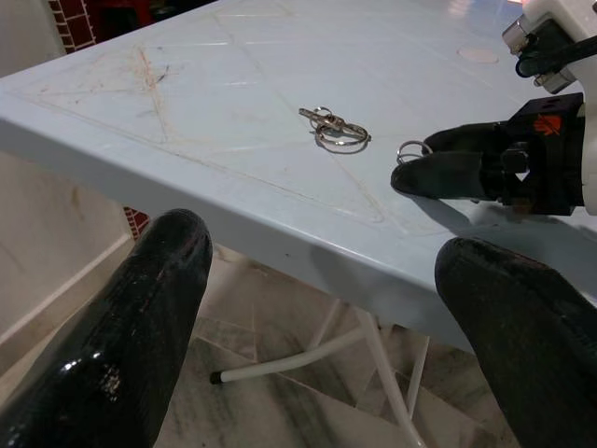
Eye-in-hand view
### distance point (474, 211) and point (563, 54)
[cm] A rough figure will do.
11 cm.

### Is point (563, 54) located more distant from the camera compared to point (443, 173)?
No.

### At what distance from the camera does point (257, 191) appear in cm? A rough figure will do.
24 cm.

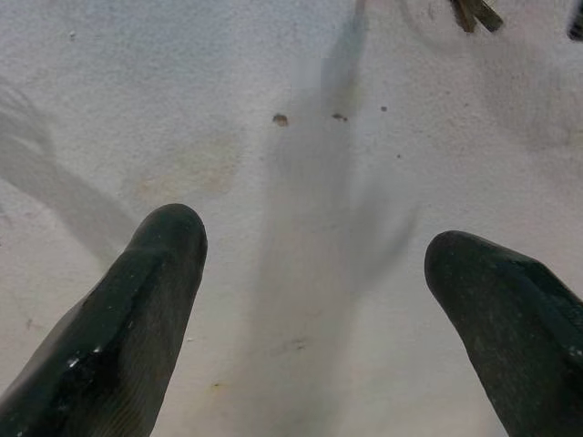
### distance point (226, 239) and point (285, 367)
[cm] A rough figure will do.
14 cm.

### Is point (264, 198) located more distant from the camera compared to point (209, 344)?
No.

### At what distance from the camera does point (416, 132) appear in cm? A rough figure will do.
23 cm.

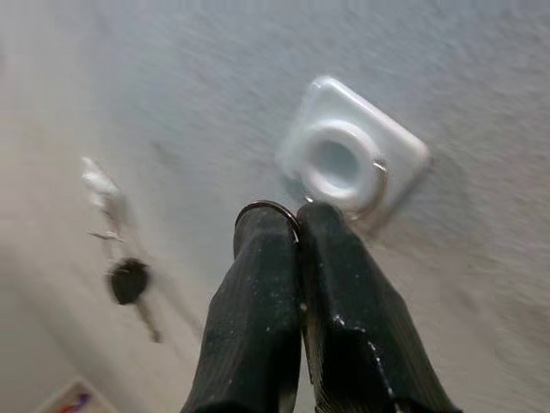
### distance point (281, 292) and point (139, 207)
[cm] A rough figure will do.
20 cm.

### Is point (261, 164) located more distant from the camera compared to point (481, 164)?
Yes.

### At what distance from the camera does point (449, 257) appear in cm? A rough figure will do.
10 cm.

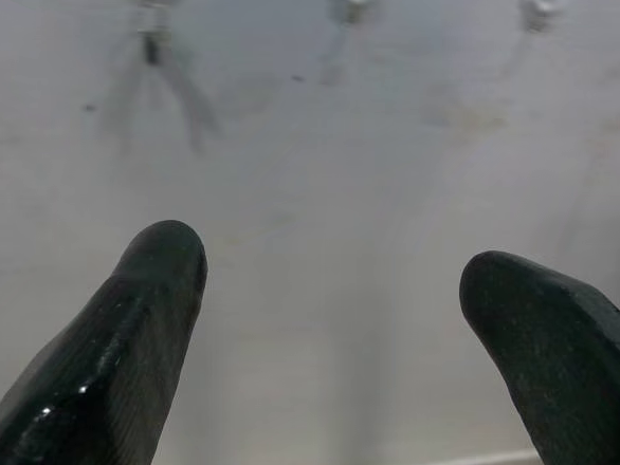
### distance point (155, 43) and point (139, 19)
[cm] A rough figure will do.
3 cm.

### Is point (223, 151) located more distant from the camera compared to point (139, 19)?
Yes.

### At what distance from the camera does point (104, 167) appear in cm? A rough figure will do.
50 cm.

